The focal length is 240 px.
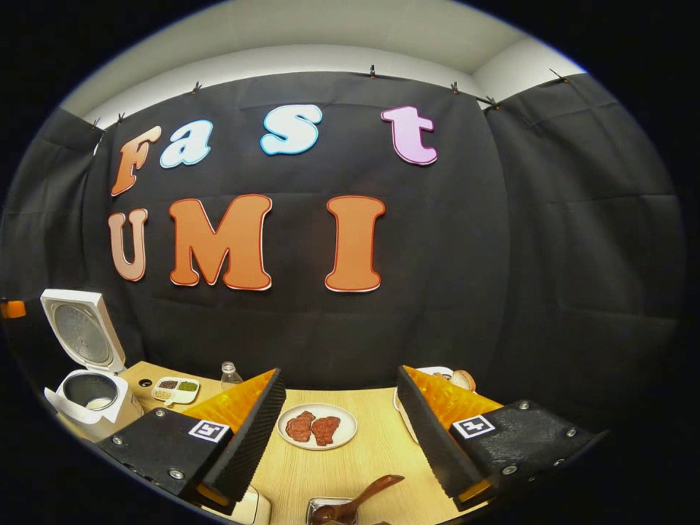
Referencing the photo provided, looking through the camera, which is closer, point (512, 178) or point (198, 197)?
point (198, 197)

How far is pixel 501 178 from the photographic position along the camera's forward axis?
2.489ft

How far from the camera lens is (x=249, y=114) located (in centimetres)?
61.1

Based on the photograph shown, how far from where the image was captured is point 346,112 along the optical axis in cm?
66.4

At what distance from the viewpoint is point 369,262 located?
2.304 ft

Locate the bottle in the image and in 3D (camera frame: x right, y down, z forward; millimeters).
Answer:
[229,375], at (-273, 292, 426)

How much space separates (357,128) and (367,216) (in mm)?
355

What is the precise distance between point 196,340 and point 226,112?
0.94 meters

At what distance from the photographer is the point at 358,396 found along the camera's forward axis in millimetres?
626

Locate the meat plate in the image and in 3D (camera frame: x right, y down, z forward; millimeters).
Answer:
(317, 426), at (-75, 472, 451)

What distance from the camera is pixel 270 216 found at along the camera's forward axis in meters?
0.65

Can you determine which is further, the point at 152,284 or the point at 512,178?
the point at 512,178

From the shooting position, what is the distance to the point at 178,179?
1.933 feet

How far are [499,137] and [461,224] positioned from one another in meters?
0.57

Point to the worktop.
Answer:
(364, 456)

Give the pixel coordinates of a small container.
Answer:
(331, 502)

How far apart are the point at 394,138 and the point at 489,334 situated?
88.9 cm

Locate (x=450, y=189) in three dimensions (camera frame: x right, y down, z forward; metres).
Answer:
(0.349, -0.288, 0.725)

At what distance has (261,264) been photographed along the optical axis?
661 millimetres

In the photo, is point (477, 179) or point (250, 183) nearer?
point (250, 183)

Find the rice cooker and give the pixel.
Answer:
[87, 383]

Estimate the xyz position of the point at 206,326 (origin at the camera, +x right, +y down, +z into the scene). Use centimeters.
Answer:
(-48.0, 24.3, 65.5)

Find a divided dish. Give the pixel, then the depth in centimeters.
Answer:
(176, 390), 49.3 centimeters
